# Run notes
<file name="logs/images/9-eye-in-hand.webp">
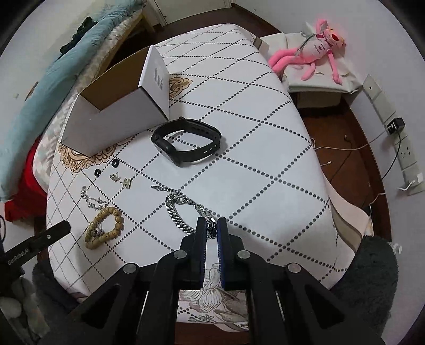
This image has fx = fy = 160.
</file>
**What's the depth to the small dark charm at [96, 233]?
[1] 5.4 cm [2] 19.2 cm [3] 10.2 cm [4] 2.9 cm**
2

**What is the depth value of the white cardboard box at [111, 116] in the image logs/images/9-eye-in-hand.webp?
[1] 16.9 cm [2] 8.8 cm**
1

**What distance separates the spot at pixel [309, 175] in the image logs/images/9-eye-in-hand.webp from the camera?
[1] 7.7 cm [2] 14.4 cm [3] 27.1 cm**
2

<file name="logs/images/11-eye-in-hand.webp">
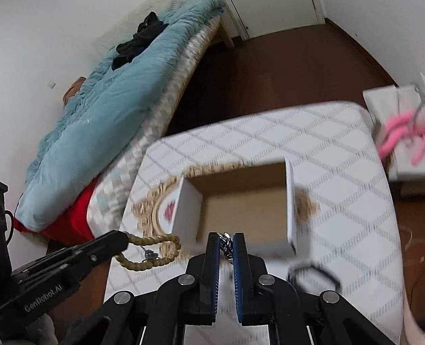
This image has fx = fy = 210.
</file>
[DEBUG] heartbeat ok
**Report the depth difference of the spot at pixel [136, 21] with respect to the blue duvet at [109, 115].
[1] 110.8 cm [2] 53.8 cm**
1

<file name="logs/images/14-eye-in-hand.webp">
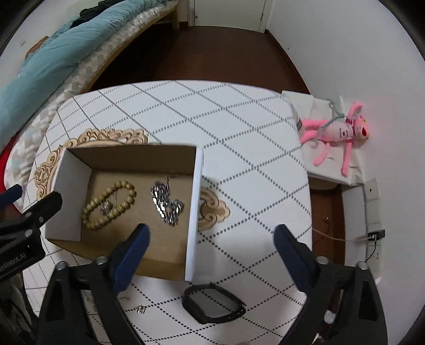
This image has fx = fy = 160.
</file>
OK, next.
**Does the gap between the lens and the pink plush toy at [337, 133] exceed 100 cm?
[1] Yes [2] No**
2

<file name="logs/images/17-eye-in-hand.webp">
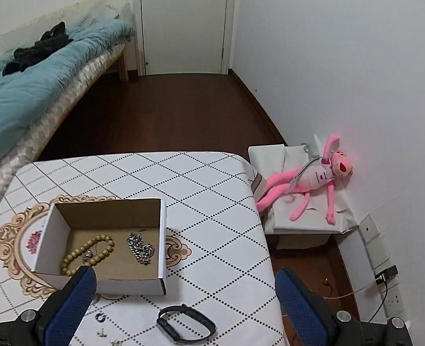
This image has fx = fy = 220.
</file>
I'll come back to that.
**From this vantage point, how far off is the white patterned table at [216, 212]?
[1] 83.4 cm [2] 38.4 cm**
2

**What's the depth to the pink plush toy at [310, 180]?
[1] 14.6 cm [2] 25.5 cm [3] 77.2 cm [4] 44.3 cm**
3

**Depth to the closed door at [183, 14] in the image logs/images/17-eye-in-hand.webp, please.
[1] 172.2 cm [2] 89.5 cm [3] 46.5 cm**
1

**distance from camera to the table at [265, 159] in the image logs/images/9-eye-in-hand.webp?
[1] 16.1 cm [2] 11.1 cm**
1

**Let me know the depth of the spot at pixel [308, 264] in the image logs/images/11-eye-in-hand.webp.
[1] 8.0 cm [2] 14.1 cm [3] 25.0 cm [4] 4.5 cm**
3

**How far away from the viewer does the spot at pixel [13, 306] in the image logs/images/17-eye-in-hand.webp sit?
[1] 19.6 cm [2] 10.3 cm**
1

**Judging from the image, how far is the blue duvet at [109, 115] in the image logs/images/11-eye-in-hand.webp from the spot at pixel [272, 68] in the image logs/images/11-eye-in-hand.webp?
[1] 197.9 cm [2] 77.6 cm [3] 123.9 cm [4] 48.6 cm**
3

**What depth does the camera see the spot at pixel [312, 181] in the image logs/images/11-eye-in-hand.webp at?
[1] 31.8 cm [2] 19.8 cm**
1

